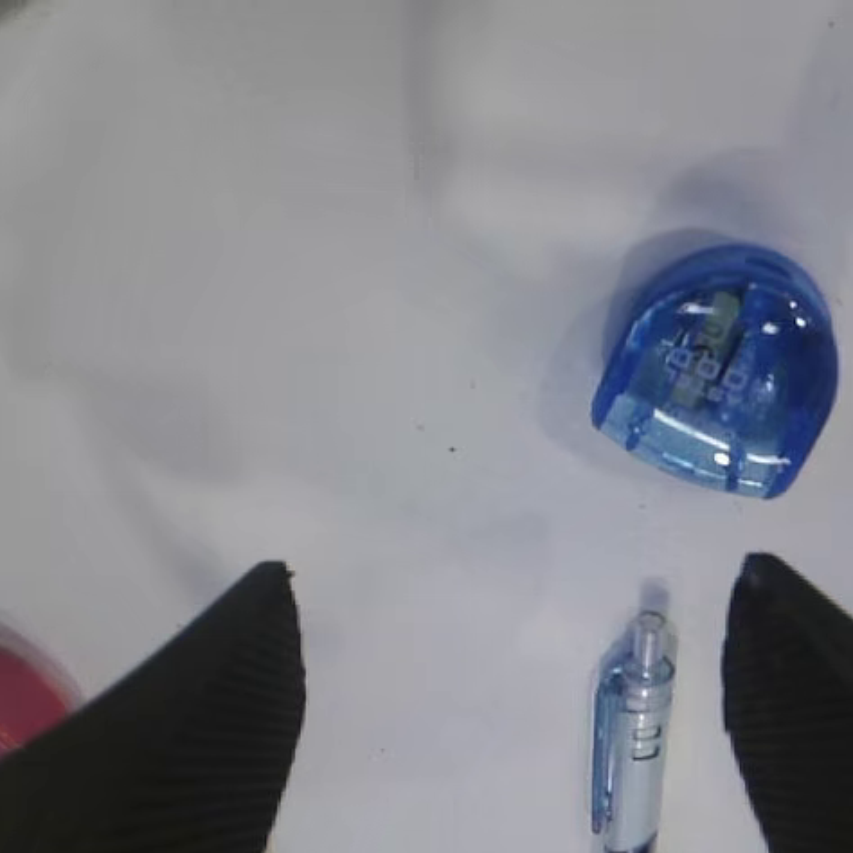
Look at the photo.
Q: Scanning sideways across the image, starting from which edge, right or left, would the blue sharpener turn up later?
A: Left.
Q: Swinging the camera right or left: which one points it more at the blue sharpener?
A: Right.
